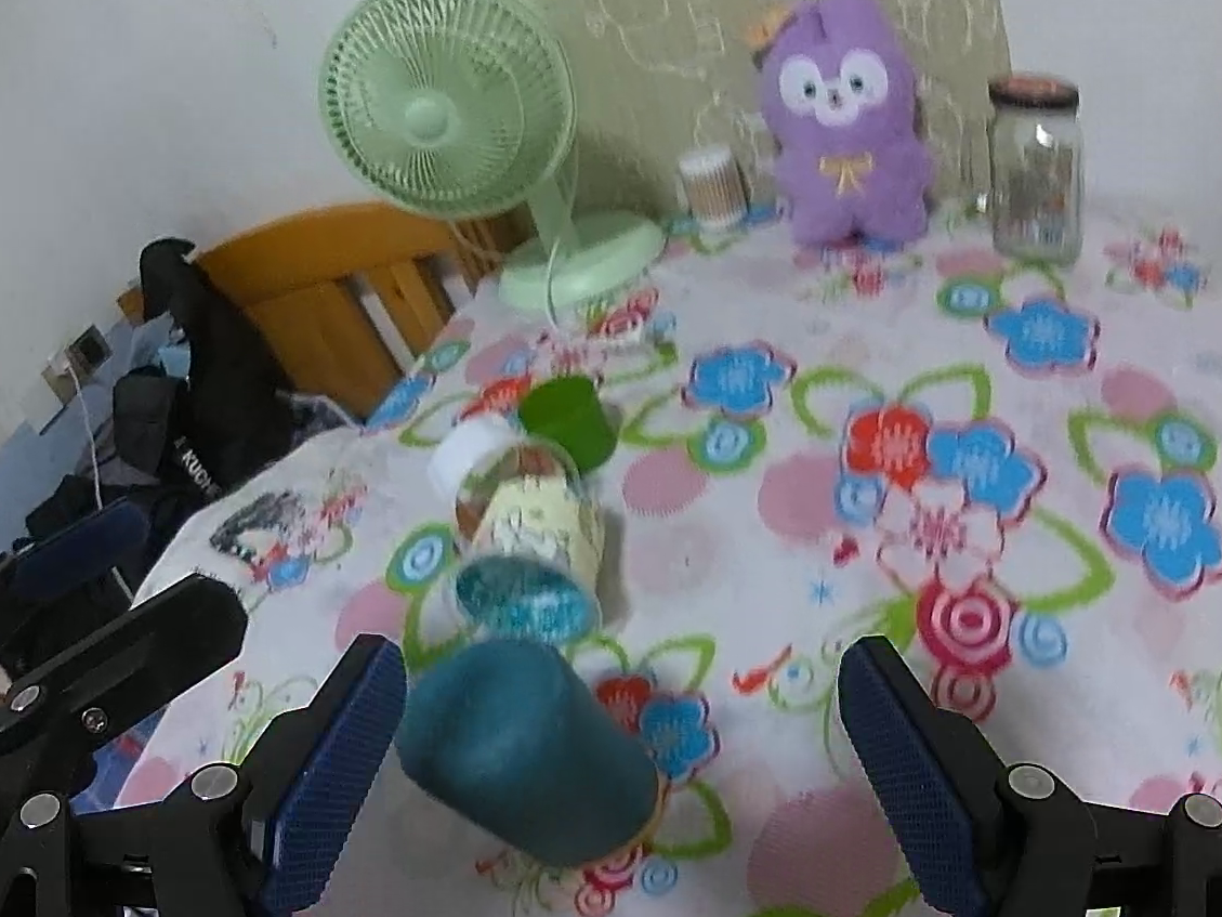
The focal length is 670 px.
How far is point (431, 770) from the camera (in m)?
0.179
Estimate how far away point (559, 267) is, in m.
0.614
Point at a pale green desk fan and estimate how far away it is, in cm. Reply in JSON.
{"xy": [448, 102], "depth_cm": 43.3}
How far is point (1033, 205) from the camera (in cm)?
40.0
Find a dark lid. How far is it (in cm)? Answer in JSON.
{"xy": [1019, 92], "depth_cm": 35.2}
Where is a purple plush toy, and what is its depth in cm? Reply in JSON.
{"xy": [839, 77], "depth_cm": 45.2}
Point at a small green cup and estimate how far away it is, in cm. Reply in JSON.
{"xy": [562, 409], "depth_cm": 41.4}
